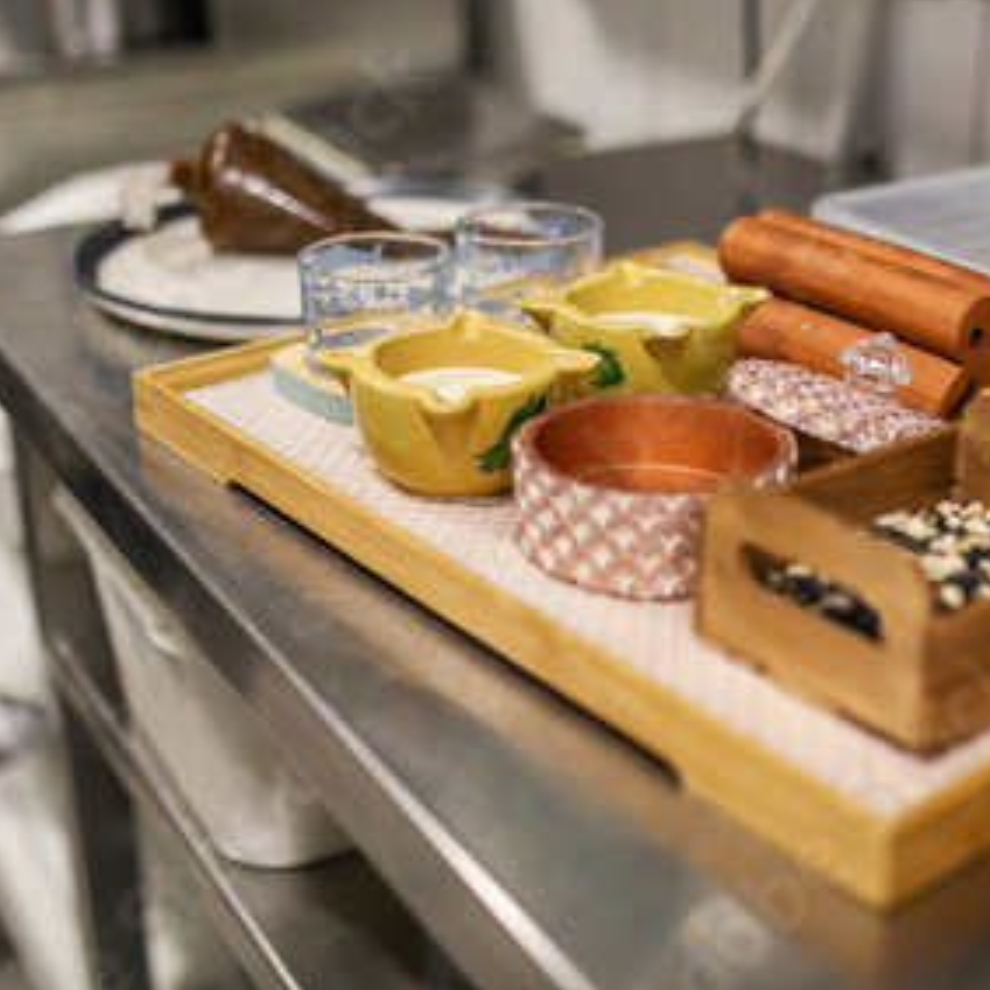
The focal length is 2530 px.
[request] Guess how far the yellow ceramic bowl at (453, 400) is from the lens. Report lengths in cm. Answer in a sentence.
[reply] It's 101.5 centimetres away.
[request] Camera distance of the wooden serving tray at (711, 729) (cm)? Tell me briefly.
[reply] Close to 88.4 centimetres.
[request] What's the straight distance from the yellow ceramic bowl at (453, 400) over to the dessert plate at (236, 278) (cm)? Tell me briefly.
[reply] ~35.3 centimetres
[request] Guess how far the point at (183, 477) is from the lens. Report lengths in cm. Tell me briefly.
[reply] 112.5 centimetres from the camera.
